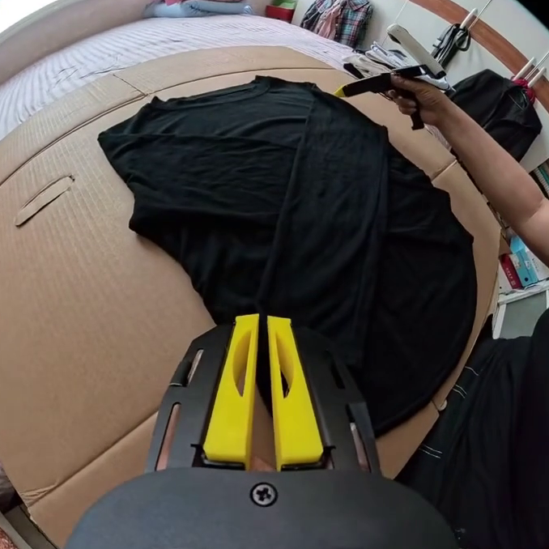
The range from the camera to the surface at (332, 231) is 28 centimeters.
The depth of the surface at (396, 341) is 26 centimeters.
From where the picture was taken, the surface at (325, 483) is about 4 centimeters away.
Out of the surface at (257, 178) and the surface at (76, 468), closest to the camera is the surface at (76, 468).
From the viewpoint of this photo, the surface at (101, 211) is 24 centimeters away.
